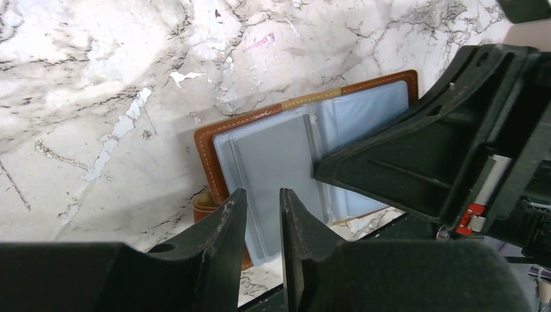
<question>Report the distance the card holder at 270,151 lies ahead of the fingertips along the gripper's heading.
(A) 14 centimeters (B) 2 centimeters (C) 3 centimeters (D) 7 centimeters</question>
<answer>C</answer>
